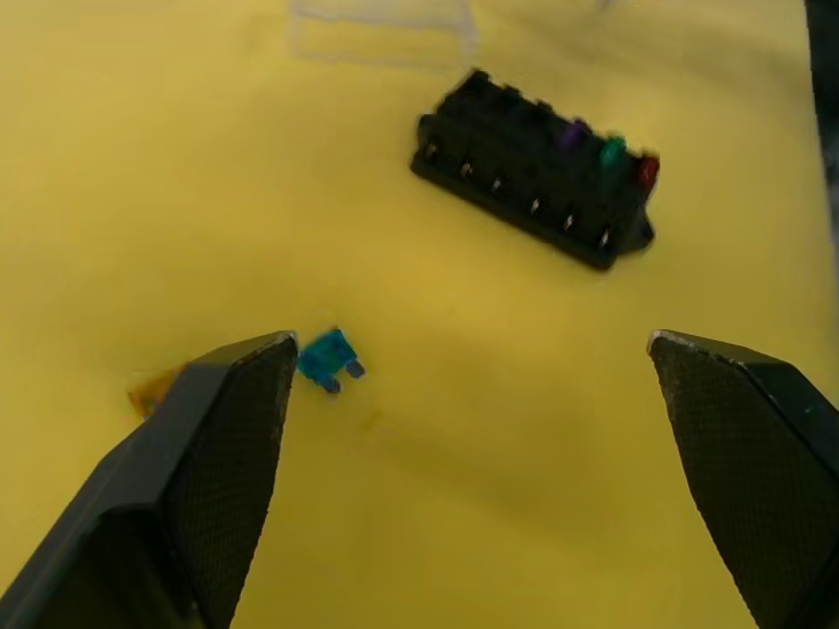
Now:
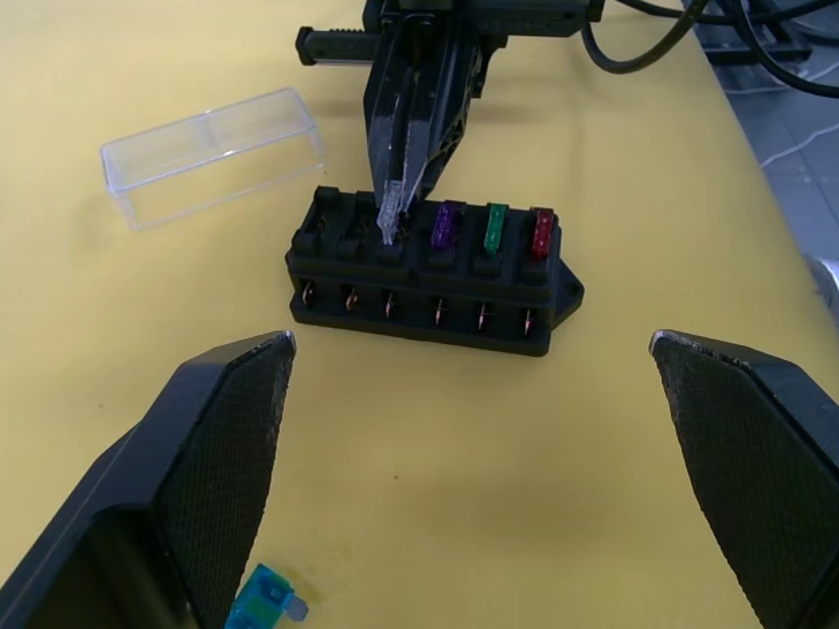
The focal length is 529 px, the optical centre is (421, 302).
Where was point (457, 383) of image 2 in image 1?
[529, 266]
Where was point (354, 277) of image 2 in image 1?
[479, 148]
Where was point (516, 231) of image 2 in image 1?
[625, 160]
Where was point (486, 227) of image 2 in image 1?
[603, 146]
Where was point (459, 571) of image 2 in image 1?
[489, 393]
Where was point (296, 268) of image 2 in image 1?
[435, 123]
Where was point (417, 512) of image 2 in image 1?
[469, 341]
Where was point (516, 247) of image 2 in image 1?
[621, 174]
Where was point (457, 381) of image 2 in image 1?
[529, 265]
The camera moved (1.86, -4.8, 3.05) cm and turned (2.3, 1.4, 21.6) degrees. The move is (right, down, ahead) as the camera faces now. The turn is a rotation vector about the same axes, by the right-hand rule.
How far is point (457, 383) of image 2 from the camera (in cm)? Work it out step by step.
Same point in image 1: (529, 266)
Lens distortion: small
Without the rotation = (529, 266) rotated by (-2.3, -1.4, -21.6) degrees = (499, 252)
Parallax in y = 252 − 383 = -131 px
Pixels from centre = 252 − 302 = -50 px
Depth = (focal length × move down − pixels from centre × move ahead) ÷ parallax = (529 × (-4.8) − (-50) × 3.05) ÷ (-131) = (-2539.2 − (-152.5)) ÷ (-131) = -2386.7 ÷ (-131) = 18.2 cm
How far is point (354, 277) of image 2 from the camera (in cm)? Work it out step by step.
Same point in image 1: (479, 148)
Lens distortion: small
Without the rotation = (479, 148) rotated by (-2.3, -1.4, -21.6) degrees = (410, 162)
Parallax in y = 162 − 277 = -115 px
Pixels from centre = 162 − 302 = -140 px
Depth = (focal length × move down − pixels from centre × move ahead) ÷ parallax = (529 × (-4.8) − (-140) × 3.05) ÷ (-115) = (-2539.2 − (-427)) ÷ (-115) = -2112.2 ÷ (-115) = 18.4 cm
